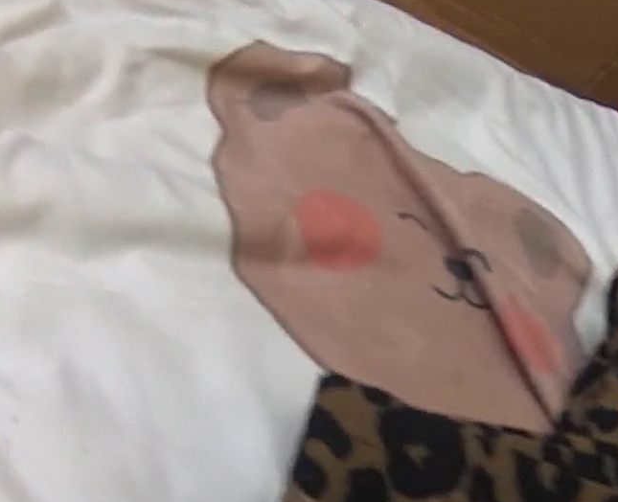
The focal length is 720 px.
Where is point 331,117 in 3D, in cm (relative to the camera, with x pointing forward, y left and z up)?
(31.3, -0.9, 6.0)

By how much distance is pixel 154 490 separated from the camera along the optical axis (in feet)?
0.625

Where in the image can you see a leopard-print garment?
(446, 466)

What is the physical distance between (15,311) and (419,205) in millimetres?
176

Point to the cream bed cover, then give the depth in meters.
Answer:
(12, 81), 0.240 meters

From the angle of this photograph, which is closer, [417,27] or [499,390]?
[499,390]

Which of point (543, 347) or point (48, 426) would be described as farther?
point (543, 347)

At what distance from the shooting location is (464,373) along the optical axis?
0.883ft

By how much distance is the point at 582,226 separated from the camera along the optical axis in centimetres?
36.2

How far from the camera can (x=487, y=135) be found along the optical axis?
373 mm

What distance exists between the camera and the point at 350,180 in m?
0.296

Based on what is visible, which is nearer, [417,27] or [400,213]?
[400,213]

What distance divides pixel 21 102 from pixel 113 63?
0.145 ft

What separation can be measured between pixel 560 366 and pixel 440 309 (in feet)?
0.199

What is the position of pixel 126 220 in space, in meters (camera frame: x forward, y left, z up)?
(0.233, 0.061, 0.011)

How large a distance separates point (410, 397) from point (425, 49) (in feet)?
0.648

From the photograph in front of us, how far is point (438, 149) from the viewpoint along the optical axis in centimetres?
34.7

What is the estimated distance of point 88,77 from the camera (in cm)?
26.3

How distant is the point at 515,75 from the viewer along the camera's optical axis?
1.321 feet
